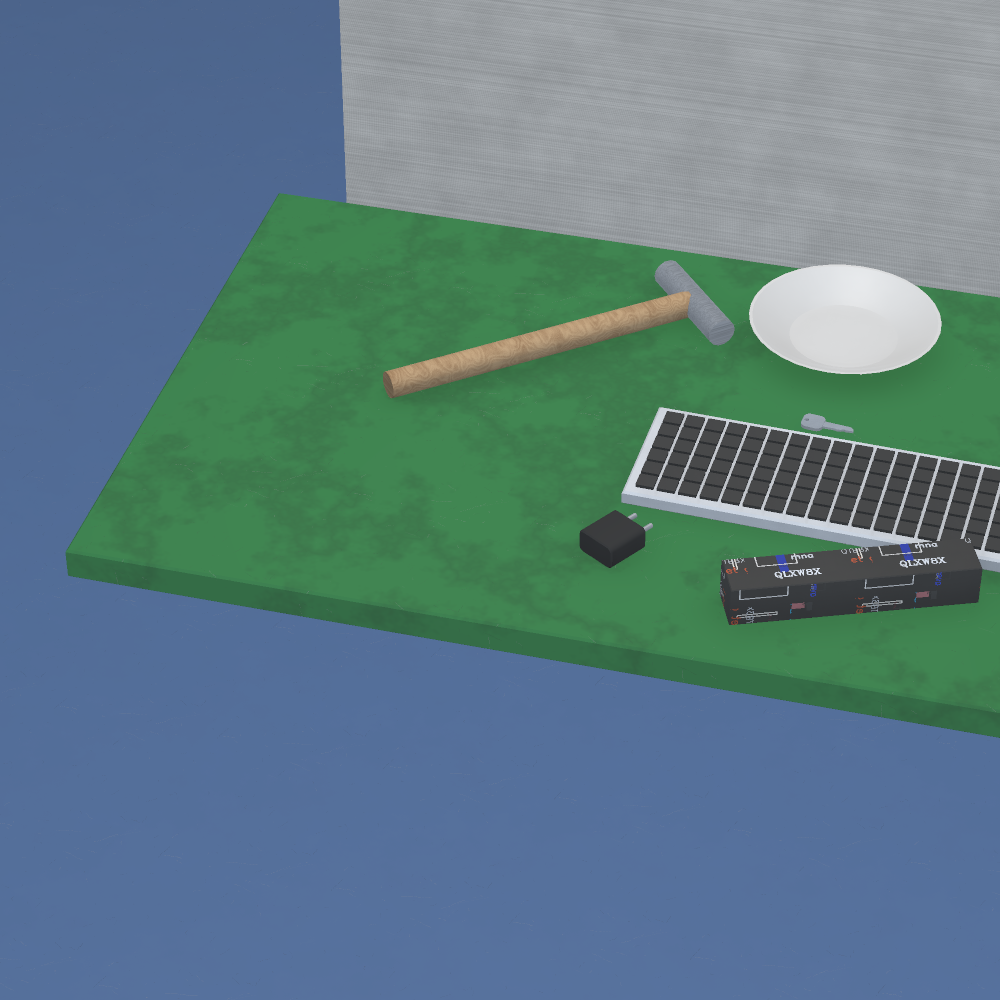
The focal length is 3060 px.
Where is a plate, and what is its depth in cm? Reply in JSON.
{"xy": [845, 319], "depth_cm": 286.2}
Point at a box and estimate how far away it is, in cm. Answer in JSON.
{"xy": [850, 581], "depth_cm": 251.1}
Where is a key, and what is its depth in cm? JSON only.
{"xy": [820, 423], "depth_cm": 273.6}
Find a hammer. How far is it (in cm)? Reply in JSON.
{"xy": [572, 335], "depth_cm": 281.3}
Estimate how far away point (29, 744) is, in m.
3.47
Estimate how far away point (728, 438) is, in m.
2.70
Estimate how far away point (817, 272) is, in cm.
289.2
